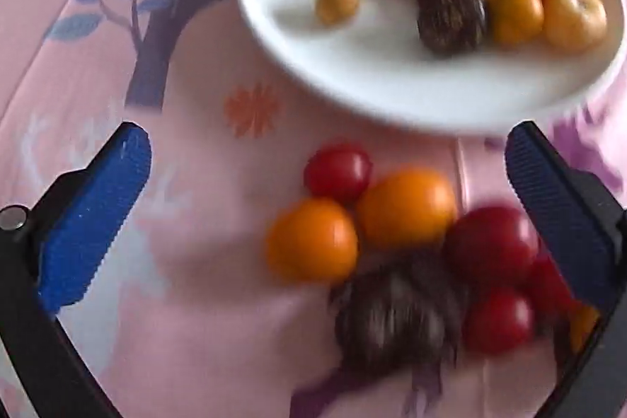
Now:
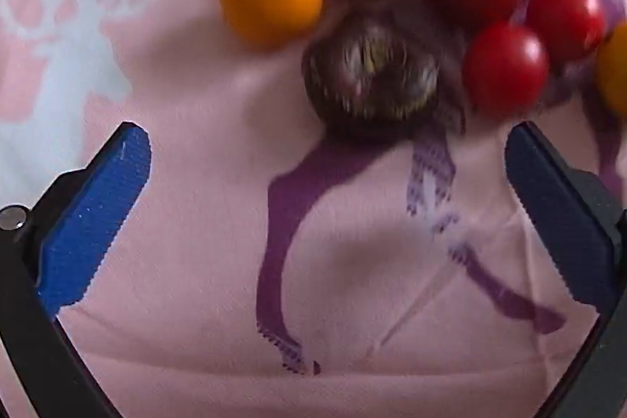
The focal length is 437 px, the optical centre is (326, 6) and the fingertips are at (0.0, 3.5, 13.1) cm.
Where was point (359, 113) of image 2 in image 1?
[378, 359]
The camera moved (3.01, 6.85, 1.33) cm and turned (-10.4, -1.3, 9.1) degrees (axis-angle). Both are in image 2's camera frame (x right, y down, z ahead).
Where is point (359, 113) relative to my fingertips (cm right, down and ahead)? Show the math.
In image 1: (378, 359)
Lens distortion: too large to triangulate
Depth by eye ≈ 12.4 cm
Right of the camera = (x - centre x) · depth / focal length = (359 - 326) · 12.4 / 437 = 0.9 cm
Down from the camera = (y - centre y) · depth / focal length = (113 - 6) · 12.4 / 437 = 3.0 cm
From the fingertips = (right, down, depth) - fingertips = (0.9, 3.0, 12.4) - (0.0, 3.5, 13.1) = (0.9, -0.5, -0.7) cm
Between the fingers? yes
